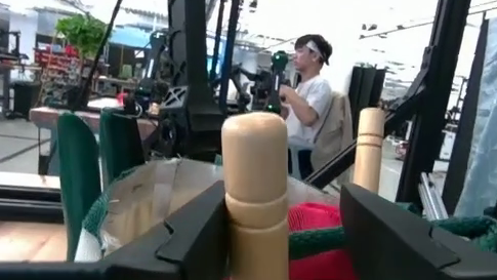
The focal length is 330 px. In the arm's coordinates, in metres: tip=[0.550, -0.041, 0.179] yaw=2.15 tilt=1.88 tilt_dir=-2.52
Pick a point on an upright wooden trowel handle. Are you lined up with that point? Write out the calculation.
Upright wooden trowel handle: pixel (254, 192)
Where the gripper would land if it went straight down: (282, 236)
Offset right in the image ≈ -0.011 m
Offset up in the image ≈ -0.025 m (measured in the arm's xy plane; from this camera angle, the point appears above the landing spot)
Image right, in the arm's axes = (cos(yaw), sin(yaw)) = (cos(2.15), sin(2.15)) = (-0.547, 0.837)
Image up, in the arm's axes = (-sin(yaw), cos(yaw)) = (-0.837, -0.547)
Move = offset right × image right + offset up × image up = -0.011 × (-0.547, 0.837) + (-0.025) × (-0.837, -0.547) = (0.027, 0.004) m
Target = tip + move = (0.550, -0.041) + (0.027, 0.004) = (0.577, -0.037) m
Length of the move = √(0.027² + 0.004²) = 0.027 m
Lined up (within 0.02 m)? 0.027 ≥ 0.02, so no
